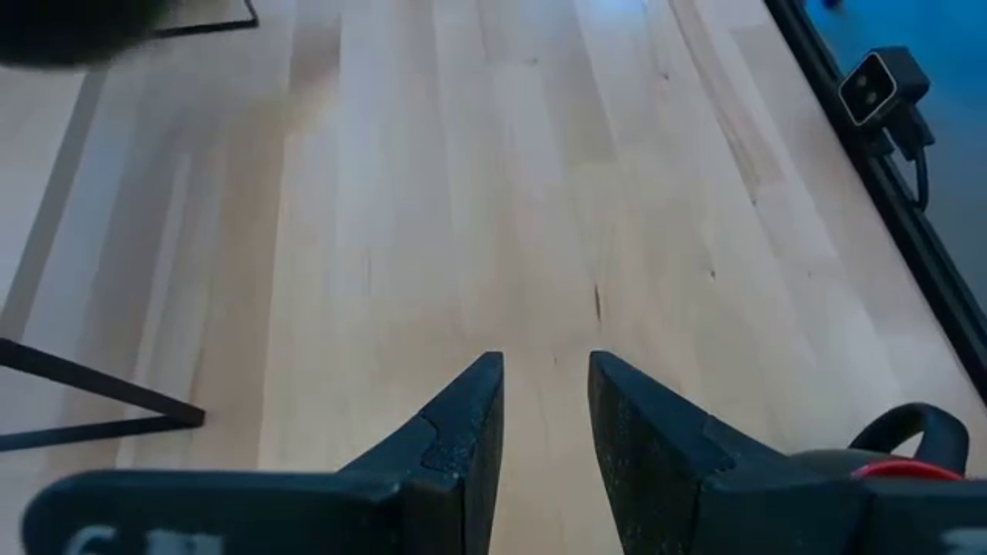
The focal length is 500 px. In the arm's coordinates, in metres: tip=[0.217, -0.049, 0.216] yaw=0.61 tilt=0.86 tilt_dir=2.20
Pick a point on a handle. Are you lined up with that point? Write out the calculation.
Handle: pixel (916, 418)
Where the gripper would land if lowered straight down: (526, 493)
Offset right in the image ≈ 0.199 m
Offset up in the image ≈ 0.026 m
Image right, in the arm's axes = (cos(yaw), sin(yaw)) = (cos(0.61), sin(0.61)) = (0.820, 0.573)
Image up, in the arm's axes = (-sin(yaw), cos(yaw)) = (-0.573, 0.820)
Move = offset right · image right + offset up · image up = 0.199 · (0.820, 0.573) + 0.026 · (-0.573, 0.820) = (0.148, 0.135) m
Target = tip + move = (0.217, -0.049) + (0.148, 0.135) = (0.365, 0.086) m
Length of the move = √(0.148² + 0.135²) = 0.200 m
Lined up (within 0.02 m)? 0.200 ≥ 0.02, so no
